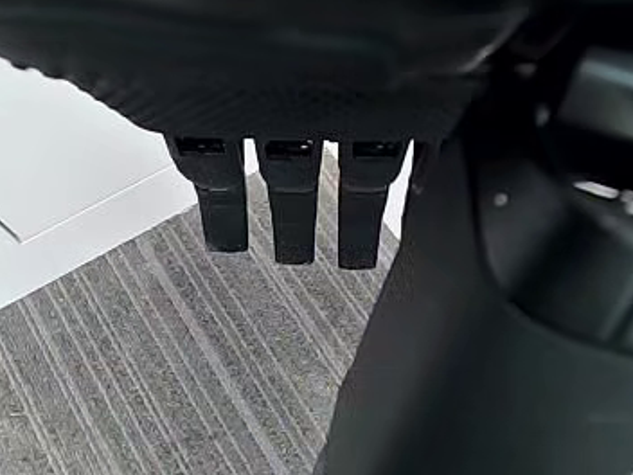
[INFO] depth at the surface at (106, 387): 60.4cm.
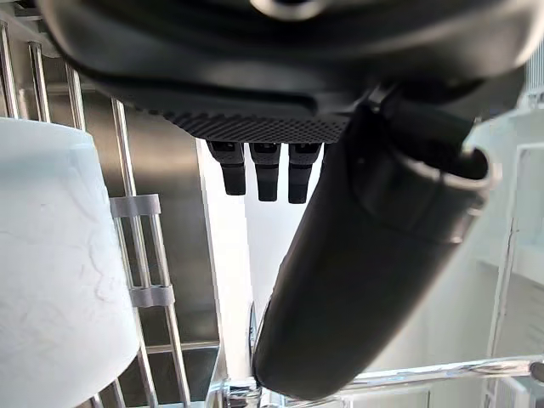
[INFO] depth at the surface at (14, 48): 14.9cm.
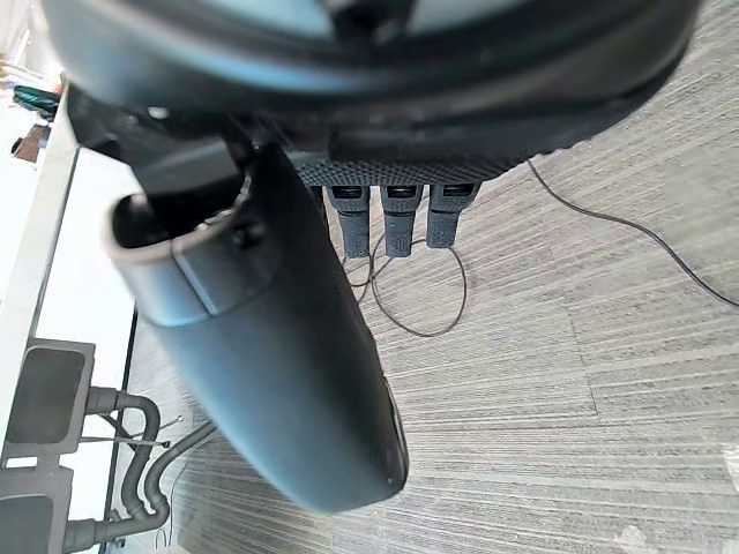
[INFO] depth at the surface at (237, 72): 4.2cm.
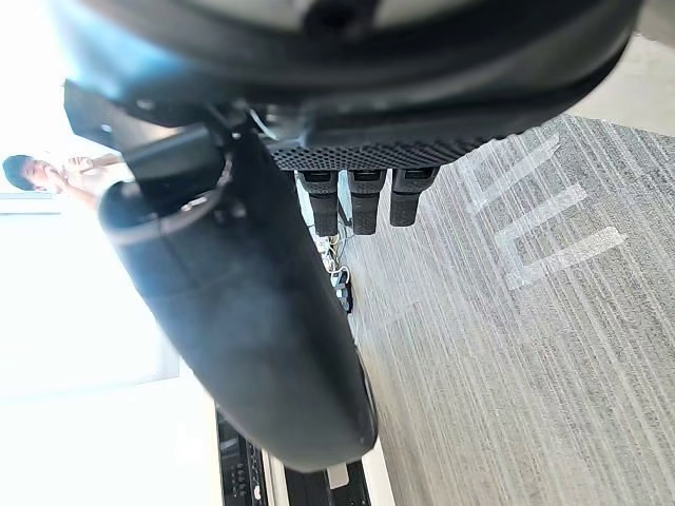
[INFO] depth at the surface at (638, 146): 59.9cm.
